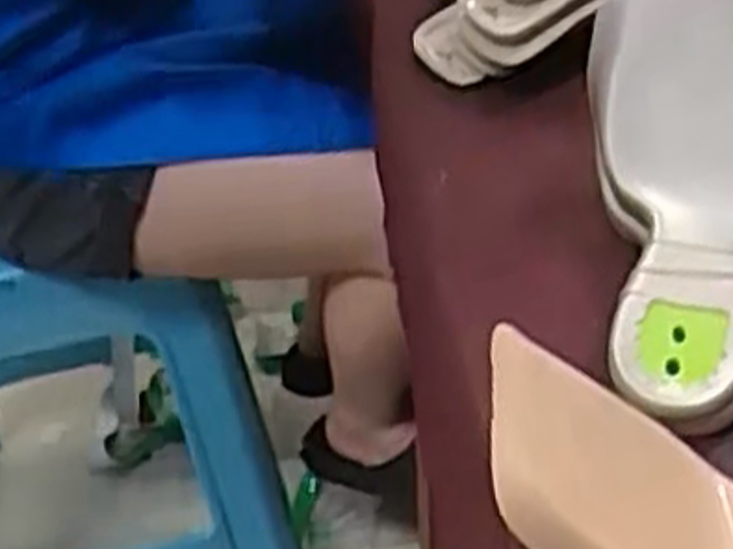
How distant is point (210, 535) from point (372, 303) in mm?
365

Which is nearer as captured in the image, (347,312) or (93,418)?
(347,312)

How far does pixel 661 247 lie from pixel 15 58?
22.87 inches

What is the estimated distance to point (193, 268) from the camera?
0.995 metres

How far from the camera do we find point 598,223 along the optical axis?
2.047 feet

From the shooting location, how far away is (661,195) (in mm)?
573

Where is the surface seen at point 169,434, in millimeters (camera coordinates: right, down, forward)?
(-233, 191, 1517)

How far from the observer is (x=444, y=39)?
748 mm

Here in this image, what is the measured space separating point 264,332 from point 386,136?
0.882 meters

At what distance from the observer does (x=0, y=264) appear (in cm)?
102.4

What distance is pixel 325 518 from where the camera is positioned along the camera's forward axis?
1.391m

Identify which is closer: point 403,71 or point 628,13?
point 628,13

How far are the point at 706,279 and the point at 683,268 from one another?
0.41 inches

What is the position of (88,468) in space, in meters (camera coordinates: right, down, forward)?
(-0.327, 0.228, 1.499)

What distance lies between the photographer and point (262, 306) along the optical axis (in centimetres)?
166.3

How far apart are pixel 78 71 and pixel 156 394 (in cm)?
72.2

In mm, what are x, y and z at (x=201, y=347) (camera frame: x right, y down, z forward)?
(-155, 69, 1203)

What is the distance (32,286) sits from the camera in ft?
3.365

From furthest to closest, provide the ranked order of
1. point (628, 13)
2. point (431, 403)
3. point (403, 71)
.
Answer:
point (403, 71)
point (431, 403)
point (628, 13)

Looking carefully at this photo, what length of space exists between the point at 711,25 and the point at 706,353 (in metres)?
0.172

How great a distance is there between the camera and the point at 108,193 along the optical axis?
0.977 m

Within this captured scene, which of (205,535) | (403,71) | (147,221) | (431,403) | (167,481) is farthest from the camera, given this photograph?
(167,481)

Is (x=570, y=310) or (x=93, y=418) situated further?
(x=93, y=418)
